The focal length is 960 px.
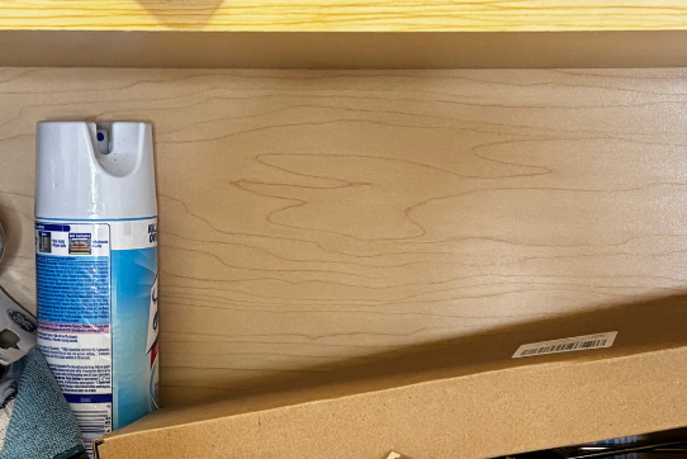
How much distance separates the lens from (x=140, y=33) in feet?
2.05

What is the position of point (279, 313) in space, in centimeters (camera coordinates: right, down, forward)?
(-6, 8, 90)

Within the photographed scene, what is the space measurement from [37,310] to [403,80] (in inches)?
14.7

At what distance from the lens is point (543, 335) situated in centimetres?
84

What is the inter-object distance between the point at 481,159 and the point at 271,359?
0.88ft

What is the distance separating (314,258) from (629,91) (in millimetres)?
316

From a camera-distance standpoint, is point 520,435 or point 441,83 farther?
point 441,83

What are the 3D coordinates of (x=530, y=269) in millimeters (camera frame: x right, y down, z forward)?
(169, 36, 863)

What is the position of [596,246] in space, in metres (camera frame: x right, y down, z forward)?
(0.23, 0.02, 0.85)

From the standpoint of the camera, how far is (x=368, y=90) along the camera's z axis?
34.2 inches

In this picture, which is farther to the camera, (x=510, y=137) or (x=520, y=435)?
(x=510, y=137)

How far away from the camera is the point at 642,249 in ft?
2.78

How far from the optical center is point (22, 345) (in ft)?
2.82

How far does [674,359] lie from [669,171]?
0.27m

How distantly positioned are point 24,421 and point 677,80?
0.60 m

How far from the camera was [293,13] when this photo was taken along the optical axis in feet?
1.89

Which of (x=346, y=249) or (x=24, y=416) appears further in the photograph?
(x=346, y=249)

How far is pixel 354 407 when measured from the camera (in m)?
0.66

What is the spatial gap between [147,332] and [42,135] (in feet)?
0.60

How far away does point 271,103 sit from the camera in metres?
0.88

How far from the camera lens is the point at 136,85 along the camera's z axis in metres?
0.89
